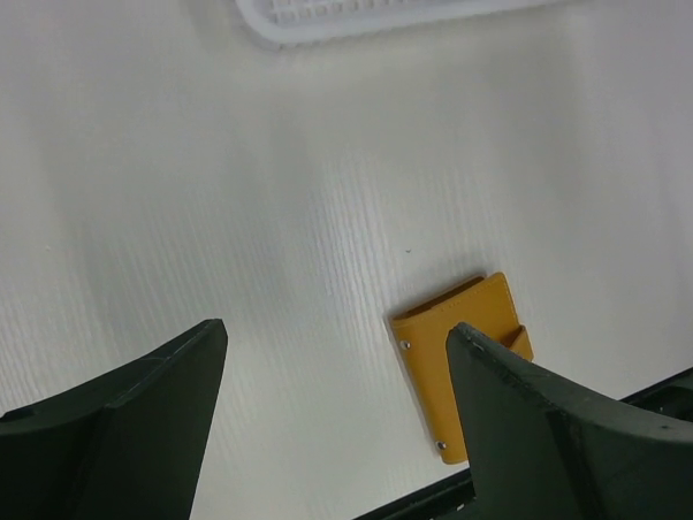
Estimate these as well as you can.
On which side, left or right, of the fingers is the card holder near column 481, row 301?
It's right for the card holder near column 481, row 301.
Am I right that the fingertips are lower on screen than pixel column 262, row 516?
No.
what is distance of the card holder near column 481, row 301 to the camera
I'd estimate 27.9 cm.
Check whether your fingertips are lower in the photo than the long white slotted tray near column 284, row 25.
Yes.
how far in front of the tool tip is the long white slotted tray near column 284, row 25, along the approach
13.7 cm along the approach axis.
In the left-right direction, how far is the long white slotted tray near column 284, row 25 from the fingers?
Best guess: 2.3 cm to the left.
